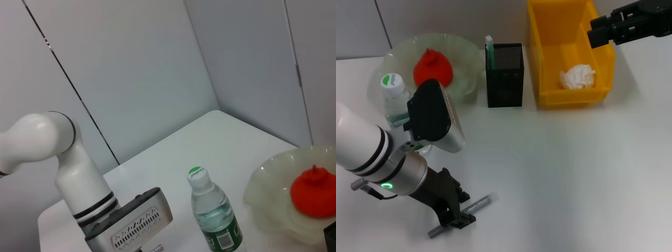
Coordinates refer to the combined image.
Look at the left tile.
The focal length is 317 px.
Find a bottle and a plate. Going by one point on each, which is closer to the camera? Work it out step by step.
Bottle: at (211, 213), depth ≈ 47.8 cm
Plate: at (268, 196), depth ≈ 58.8 cm
Depths: 47.8 < 58.8
Answer: bottle
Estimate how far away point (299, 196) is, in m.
0.537
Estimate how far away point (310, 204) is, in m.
0.523
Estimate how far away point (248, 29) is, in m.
0.644
